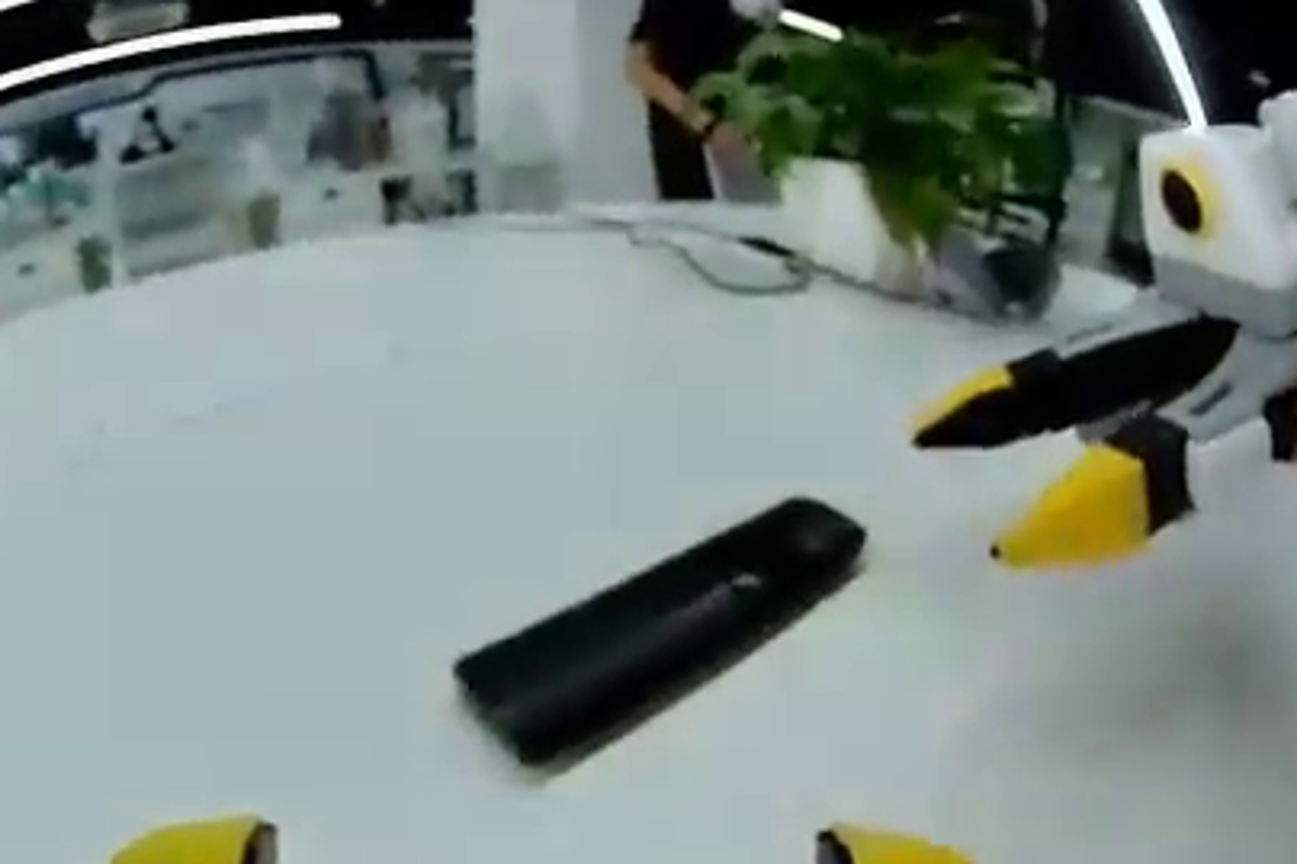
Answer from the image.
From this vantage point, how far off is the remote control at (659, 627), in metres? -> approx. 0.190 metres
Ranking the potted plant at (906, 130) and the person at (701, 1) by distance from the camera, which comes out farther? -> the person
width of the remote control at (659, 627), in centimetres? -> approx. 3.8 centimetres
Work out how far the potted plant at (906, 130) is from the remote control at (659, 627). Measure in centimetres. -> approx. 57.7 centimetres
